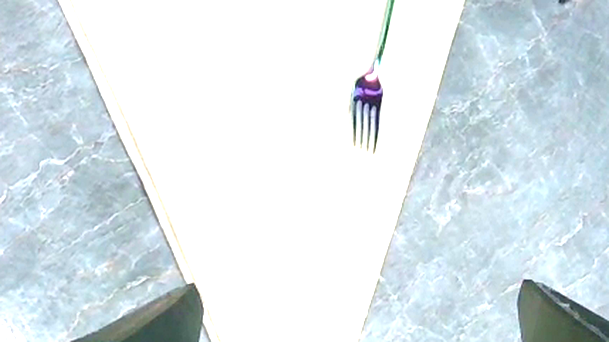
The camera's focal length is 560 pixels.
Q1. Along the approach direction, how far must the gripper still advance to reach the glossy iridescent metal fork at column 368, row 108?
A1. ~0.234 metres

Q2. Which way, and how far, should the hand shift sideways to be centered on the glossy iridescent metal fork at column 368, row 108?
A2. 0.005 metres right

